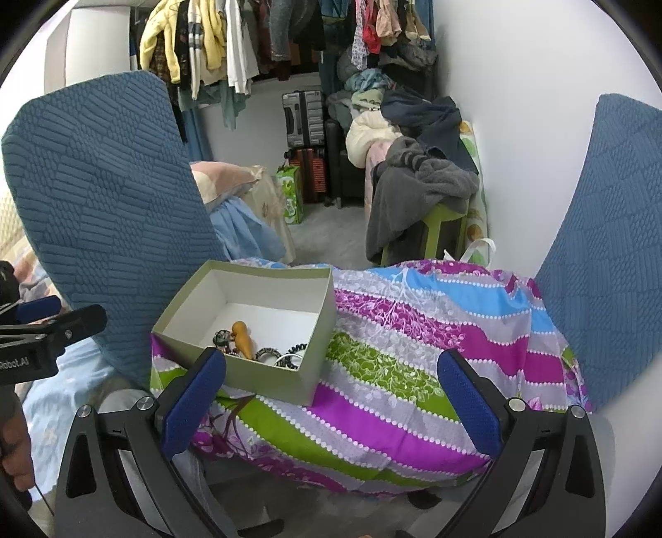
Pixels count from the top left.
**Any idea how far the box @ (265, 372) is from the cloth @ (413, 352)? In centimetres, please. Answer in JSON.**
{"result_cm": 23.5}

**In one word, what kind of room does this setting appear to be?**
Bedroom

**Depth of the box @ (265, 372) from the viewer? In centimetres, please. Answer in JSON.**
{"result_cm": 27.4}

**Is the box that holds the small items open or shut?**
The box is open, with its contents visible.

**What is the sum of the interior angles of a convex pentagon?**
540 degrees

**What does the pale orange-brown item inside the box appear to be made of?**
Wood

**In the actual world, the green stool @ (438, 223) is how far from the jewelry @ (222, 339)? In centimetres, please. Answer in JSON.**
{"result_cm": 70.8}

**When you look at this photo, can you tell me which of the two, the cloth @ (413, 352) or point (197, 210), is positioned farther away from the camera that took it? Answer in JSON.**
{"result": "point (197, 210)"}

